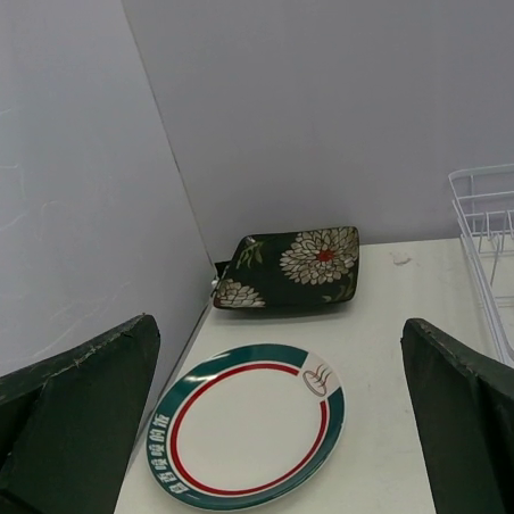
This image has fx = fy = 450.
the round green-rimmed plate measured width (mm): 195
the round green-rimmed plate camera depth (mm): 444
